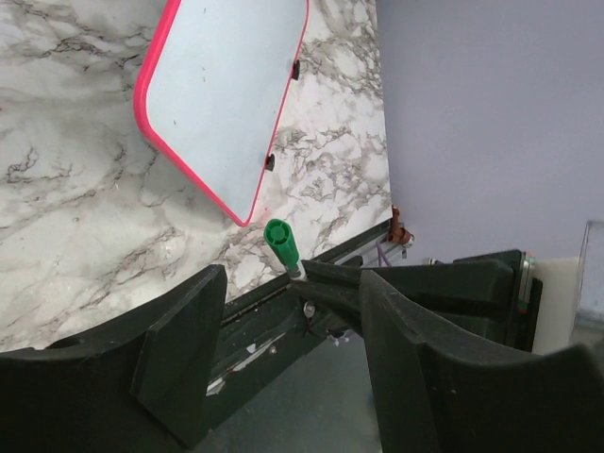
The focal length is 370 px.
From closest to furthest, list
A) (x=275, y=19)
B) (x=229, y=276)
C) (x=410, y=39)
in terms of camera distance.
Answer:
1. (x=275, y=19)
2. (x=229, y=276)
3. (x=410, y=39)

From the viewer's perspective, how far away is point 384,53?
820 millimetres

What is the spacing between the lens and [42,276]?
326 mm

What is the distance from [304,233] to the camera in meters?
0.618

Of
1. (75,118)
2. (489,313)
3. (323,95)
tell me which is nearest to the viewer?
(489,313)

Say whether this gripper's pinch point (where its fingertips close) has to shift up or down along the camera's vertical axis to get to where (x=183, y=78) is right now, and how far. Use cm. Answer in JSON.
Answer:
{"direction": "up", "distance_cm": 12.7}

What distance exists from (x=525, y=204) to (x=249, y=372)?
61.0 cm

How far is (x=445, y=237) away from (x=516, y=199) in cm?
16.9

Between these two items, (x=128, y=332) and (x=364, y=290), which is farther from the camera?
(x=364, y=290)

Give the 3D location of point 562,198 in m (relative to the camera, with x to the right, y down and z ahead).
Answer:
(0.484, -0.061, 0.687)

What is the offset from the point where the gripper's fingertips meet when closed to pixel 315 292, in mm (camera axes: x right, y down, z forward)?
(13, 18, 76)

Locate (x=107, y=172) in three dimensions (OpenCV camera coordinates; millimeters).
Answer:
(-196, -58, 365)

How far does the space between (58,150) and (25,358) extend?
0.354 meters

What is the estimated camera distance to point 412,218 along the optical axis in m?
0.883

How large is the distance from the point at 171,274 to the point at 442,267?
325mm

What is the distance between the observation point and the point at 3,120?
299 mm

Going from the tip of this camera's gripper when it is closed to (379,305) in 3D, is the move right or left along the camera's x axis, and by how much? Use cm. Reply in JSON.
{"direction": "right", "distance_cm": 2.8}

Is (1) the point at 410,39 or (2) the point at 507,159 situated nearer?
(2) the point at 507,159

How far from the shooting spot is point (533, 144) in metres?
0.694

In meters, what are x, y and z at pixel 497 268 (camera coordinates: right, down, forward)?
(0.092, 0.018, 0.174)

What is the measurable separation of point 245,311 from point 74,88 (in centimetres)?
33.5

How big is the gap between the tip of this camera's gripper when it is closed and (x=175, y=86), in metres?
0.177

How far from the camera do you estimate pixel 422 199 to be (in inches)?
33.71

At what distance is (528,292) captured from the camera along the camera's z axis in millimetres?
177

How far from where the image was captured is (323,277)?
0.228 meters

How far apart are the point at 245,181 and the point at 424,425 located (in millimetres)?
395

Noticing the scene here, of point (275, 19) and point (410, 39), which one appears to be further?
point (410, 39)
